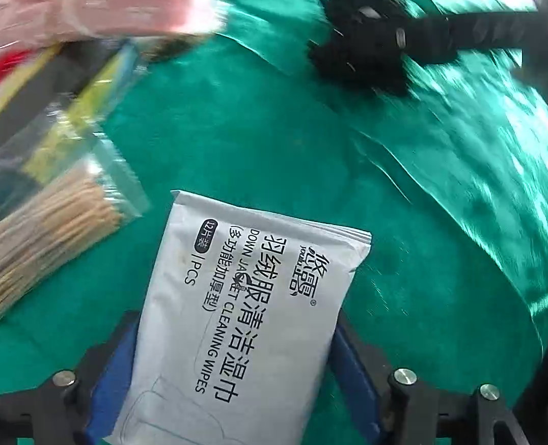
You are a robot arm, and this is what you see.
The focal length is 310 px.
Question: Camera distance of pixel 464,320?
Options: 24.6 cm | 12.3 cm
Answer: 12.3 cm

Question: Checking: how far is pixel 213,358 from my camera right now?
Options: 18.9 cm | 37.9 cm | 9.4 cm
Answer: 9.4 cm

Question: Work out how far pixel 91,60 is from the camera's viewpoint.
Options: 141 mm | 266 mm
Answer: 141 mm

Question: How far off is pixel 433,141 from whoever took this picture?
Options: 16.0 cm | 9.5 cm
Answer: 16.0 cm

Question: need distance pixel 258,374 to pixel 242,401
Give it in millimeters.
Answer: 11 mm.

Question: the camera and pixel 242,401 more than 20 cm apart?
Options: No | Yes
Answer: No

